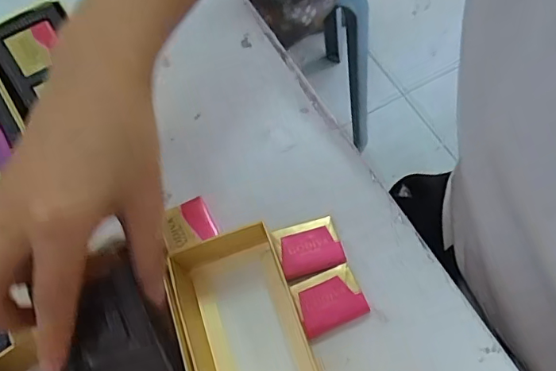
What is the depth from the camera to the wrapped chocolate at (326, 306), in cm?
28.8
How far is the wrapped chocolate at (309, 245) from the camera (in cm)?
29.9
